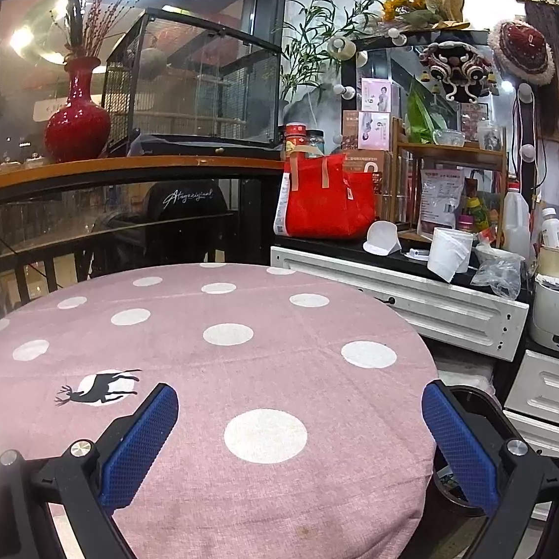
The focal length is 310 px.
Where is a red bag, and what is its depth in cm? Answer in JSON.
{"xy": [323, 202], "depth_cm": 87.3}
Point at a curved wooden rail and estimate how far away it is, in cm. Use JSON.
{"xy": [172, 166], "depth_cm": 65.4}
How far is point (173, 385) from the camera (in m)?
0.30
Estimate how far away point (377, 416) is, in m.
0.27
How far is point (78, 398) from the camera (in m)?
0.25
